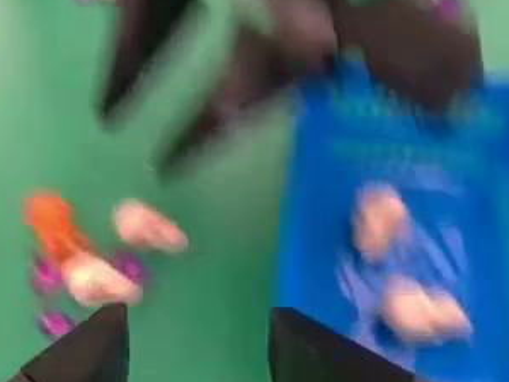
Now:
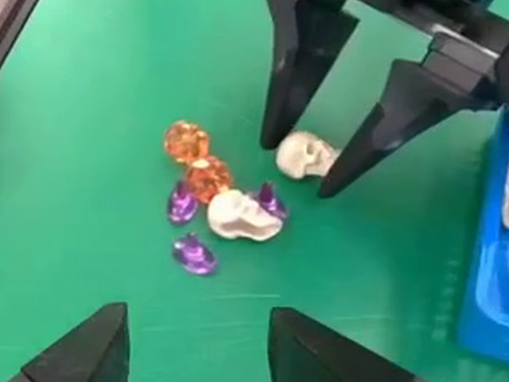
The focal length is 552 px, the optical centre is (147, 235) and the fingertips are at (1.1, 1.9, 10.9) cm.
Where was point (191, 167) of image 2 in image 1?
[52, 238]
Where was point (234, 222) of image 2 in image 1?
[94, 291]
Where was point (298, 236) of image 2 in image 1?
[155, 298]
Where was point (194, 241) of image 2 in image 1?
[58, 312]
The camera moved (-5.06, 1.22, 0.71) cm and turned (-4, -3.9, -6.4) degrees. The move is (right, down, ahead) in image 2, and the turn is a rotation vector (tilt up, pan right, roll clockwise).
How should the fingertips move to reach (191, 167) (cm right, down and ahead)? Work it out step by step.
In image 1: (52, 238)
Lens distortion: small
With the camera's turn undone = (52, 238) rotated by (4, 3.9, 6.4) degrees = (92, 191)
Shift in x = 92 - 191 = -99 px
Pixels from centre = 92 - 147 = -55 px
Depth = (focal length × move right - pixels from centre × move ahead) / shift = (552 × (-5.06) - (-55) × 0.71) / (-99) = (-2793.12 - (-39.05)) / (-99) = -2754.07 / (-99) = 27.8 cm
Right of the camera = (x - centre x) × depth / focal length = (191 - 147) × 27.8 / 552 = 2.2 cm
Down from the camera = (y - centre y) × depth / focal length = (167 - 235) × 27.8 / 552 = -3.4 cm
Offset = (right, down, depth) - fingertips = (2.2, -3.4, 27.8) - (1.1, 1.9, 10.9) = (1.1, -5.3, 16.9) cm
Would closing now pinch that exact spot? no
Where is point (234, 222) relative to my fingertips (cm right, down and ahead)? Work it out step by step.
In image 1: (94, 291)
Lens distortion: small
With the camera's turn undone = (94, 291) rotated by (4, 3.9, 6.4) degrees = (128, 248)
Shift in x = 128 - 234 = -106 px
Pixels from centre = 128 - 147 = -19 px
Depth = (focal length × move right - pixels from centre × move ahead) / shift = (552 × (-5.06) - (-19) × 0.71) / (-106) = (-2793.12 - (-13.49)) / (-106) = -2779.63 / (-106) = 26.2 cm
Right of the camera = (x - centre x) × depth / focal length = (234 - 147) × 26.2 / 552 = 4.1 cm
Down from the camera = (y - centre y) × depth / focal length = (222 - 235) × 26.2 / 552 = -0.6 cm
Offset = (right, down, depth) - fingertips = (4.1, -0.6, 26.2) - (1.1, 1.9, 10.9) = (3.0, -2.5, 15.3) cm
Would closing now pinch that exact spot? no
